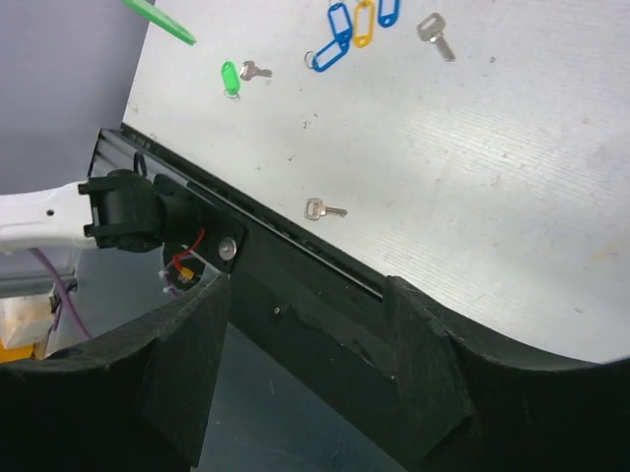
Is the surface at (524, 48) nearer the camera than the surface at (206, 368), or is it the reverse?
surface at (206, 368)
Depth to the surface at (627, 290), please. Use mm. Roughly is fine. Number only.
286
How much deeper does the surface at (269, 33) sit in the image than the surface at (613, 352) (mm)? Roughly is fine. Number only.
187
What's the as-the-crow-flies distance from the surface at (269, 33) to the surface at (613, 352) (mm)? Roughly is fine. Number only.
479
